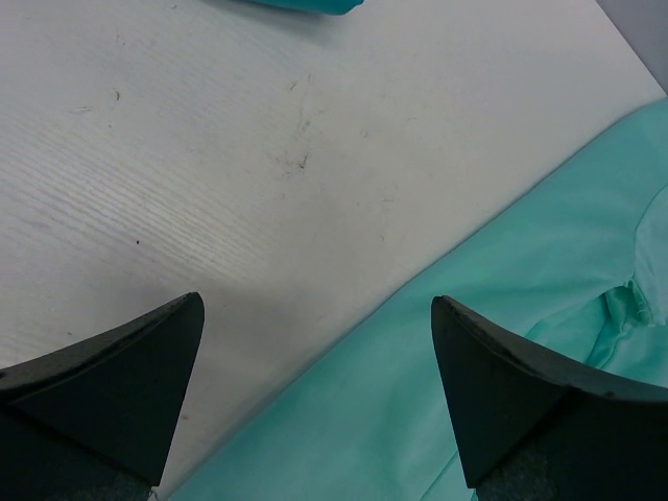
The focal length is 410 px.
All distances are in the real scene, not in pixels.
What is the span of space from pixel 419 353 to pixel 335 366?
2.39 inches

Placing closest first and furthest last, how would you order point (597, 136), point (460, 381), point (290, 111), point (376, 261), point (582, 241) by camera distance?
point (460, 381), point (290, 111), point (376, 261), point (582, 241), point (597, 136)

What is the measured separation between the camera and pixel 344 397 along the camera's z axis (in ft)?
0.79

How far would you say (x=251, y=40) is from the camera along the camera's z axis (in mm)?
220

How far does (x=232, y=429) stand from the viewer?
0.21m

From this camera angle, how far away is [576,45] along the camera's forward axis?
346 mm

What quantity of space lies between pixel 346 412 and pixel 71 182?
18.6cm

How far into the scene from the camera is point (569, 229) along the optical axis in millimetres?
328

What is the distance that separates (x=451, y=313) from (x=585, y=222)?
0.884ft

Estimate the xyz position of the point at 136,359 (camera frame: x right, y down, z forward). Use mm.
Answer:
(-48, 25, 99)

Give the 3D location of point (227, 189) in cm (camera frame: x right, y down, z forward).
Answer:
(-5.5, -3.4, 21.3)

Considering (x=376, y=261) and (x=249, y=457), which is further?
(x=376, y=261)

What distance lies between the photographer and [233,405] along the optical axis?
213 mm

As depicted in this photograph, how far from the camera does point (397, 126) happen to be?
0.859 feet

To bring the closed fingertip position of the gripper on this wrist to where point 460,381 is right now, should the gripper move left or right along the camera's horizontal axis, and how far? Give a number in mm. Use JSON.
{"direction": "right", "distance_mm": 42}

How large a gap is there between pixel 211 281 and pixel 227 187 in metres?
0.05

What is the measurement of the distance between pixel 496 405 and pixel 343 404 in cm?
15.9

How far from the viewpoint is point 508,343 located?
96 mm

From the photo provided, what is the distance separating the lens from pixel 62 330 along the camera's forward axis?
0.18m

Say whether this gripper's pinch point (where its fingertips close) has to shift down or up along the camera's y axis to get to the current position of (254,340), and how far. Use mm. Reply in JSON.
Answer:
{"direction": "down", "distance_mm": 28}

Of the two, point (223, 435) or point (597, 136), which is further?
point (597, 136)

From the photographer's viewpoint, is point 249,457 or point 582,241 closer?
point 249,457

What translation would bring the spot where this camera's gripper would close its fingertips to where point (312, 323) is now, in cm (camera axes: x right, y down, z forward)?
(-0.6, 2.1, 8.5)

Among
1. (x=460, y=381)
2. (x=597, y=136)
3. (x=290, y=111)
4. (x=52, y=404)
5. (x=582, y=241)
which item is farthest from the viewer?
(x=597, y=136)

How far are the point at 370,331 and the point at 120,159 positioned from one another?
0.535ft

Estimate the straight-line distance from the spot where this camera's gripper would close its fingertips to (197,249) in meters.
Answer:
0.09

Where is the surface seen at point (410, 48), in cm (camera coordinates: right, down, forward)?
(5.2, -13.6, 26.8)
